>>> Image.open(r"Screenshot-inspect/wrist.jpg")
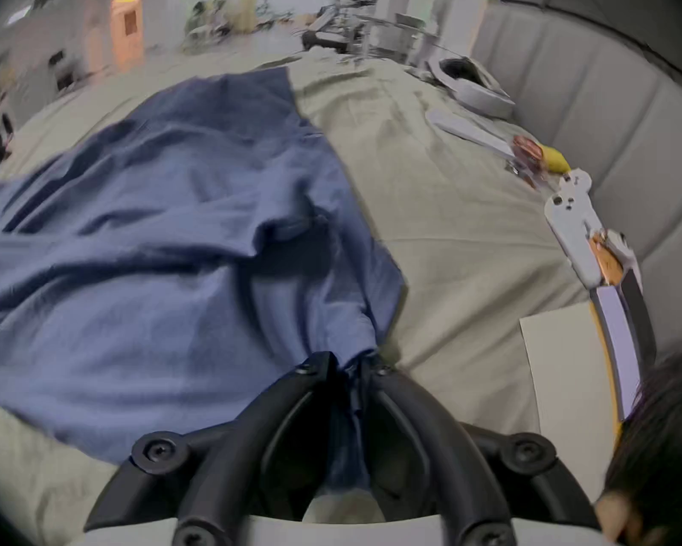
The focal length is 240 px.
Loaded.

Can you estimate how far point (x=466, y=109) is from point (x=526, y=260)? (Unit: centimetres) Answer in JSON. {"estimate_cm": 37.2}
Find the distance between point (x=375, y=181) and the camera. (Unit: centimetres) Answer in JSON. {"estimate_cm": 16.7}
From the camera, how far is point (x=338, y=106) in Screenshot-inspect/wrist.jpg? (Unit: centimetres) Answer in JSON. {"estimate_cm": 23.3}
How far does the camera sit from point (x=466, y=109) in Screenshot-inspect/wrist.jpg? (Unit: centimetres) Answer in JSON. {"estimate_cm": 35.5}
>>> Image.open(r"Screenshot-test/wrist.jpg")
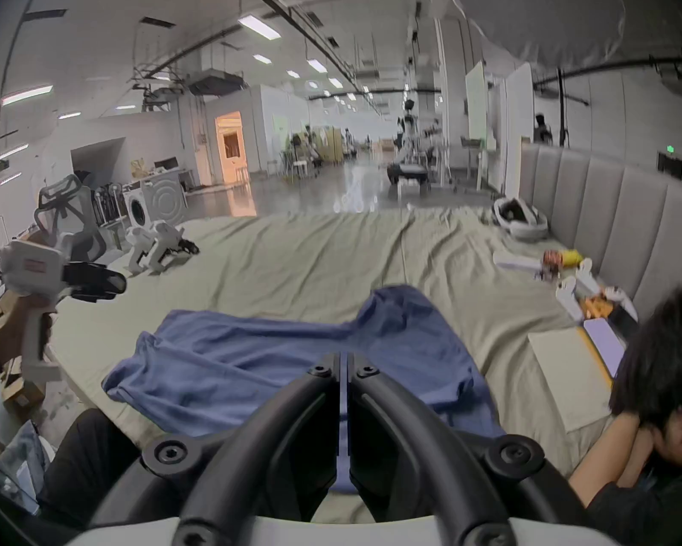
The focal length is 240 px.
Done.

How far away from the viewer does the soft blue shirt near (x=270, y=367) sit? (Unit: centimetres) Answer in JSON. {"estimate_cm": 38.2}
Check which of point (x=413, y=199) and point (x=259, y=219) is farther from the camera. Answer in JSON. {"estimate": "point (x=413, y=199)"}
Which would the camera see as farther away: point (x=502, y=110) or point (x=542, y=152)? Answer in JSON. {"estimate": "point (x=502, y=110)"}
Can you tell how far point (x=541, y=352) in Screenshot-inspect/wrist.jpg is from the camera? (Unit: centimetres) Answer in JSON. {"estimate_cm": 11.9}
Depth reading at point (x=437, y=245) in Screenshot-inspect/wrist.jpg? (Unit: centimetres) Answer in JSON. {"estimate_cm": 14.5}
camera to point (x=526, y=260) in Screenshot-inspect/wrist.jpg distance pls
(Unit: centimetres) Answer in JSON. {"estimate_cm": 15.9}
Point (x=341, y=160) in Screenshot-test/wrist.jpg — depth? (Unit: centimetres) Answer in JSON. {"estimate_cm": 652.2}
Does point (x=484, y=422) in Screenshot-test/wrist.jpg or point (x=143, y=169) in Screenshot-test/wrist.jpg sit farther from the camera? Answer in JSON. {"estimate": "point (x=143, y=169) in Screenshot-test/wrist.jpg"}
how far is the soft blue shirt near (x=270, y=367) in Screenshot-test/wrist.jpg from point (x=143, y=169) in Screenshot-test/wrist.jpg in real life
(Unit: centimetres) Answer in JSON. {"estimate_cm": 288.9}
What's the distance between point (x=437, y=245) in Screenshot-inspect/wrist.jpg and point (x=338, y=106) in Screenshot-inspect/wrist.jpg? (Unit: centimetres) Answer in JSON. {"estimate_cm": 20.4}
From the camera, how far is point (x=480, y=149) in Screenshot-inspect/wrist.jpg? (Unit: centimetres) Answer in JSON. {"estimate_cm": 25.6}
